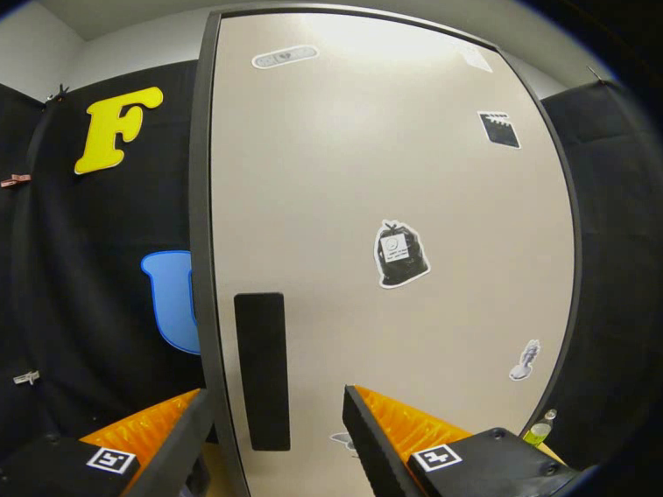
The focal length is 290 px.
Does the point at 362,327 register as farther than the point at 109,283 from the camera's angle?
No

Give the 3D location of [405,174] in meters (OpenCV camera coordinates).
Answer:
(0.056, -0.063, 0.202)

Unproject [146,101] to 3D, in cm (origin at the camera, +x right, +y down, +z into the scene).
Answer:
(-45.4, -47.2, 54.7)

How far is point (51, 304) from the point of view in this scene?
0.451 m

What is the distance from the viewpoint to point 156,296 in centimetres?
54.7

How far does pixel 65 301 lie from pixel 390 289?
74.9cm

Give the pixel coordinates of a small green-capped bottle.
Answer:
(541, 430)

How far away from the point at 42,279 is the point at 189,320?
0.445 metres

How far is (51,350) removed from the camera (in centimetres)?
42.9

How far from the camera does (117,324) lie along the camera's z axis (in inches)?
20.18

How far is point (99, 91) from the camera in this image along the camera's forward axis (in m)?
0.508

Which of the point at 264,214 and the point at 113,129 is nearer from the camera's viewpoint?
the point at 264,214

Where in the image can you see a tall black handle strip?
(262,371)

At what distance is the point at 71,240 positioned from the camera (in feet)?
1.609

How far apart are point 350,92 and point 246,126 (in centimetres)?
9.0

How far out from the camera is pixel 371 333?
0.639ft

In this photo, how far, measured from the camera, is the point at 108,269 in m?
0.519

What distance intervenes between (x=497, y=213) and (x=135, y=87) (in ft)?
2.907
